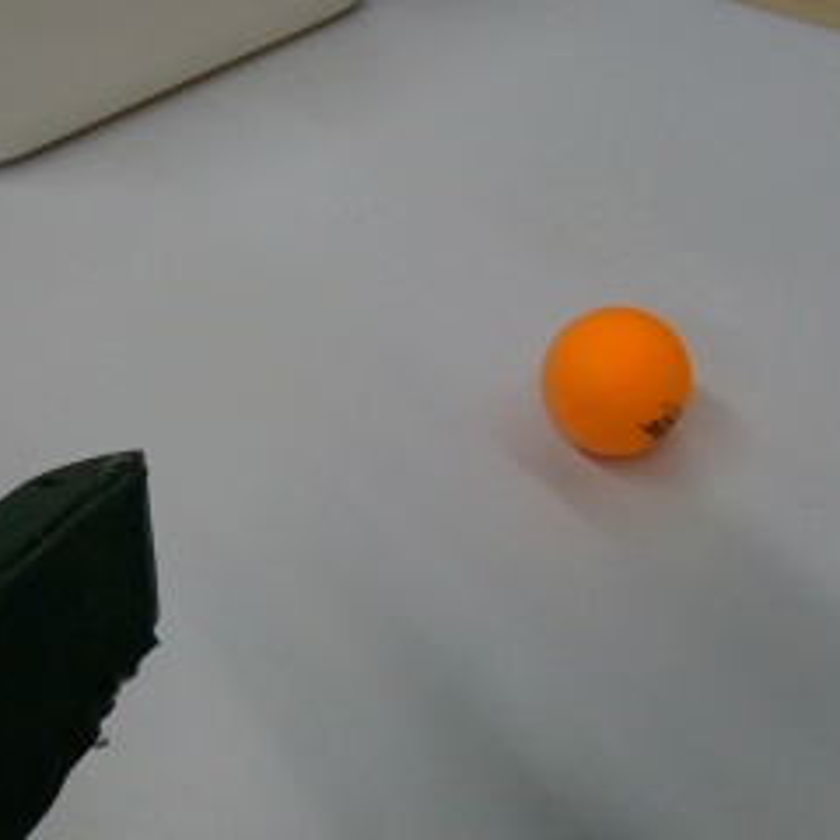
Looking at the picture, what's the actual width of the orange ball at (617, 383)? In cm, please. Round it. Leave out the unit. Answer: 4
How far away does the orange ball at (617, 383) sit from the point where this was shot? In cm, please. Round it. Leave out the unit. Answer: 19
